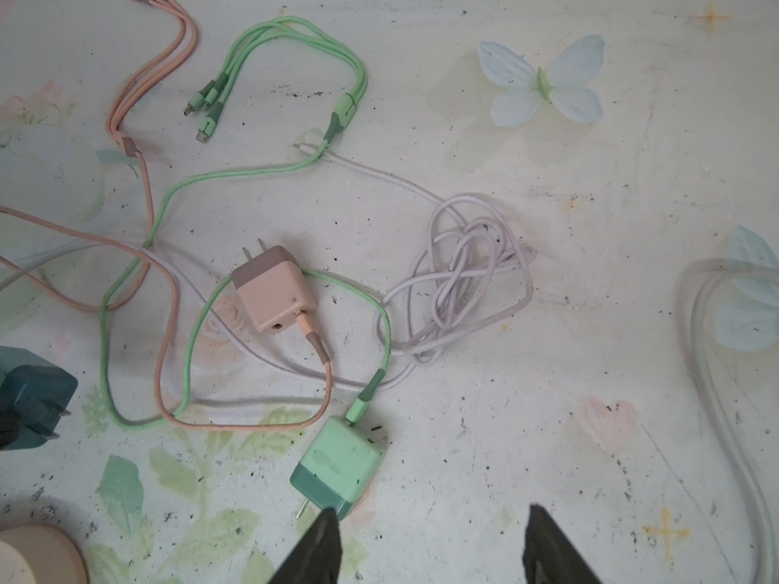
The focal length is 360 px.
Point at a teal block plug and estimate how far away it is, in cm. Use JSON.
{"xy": [336, 468], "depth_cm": 21.7}
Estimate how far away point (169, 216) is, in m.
0.302
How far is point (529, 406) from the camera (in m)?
0.241
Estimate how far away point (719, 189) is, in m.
0.262
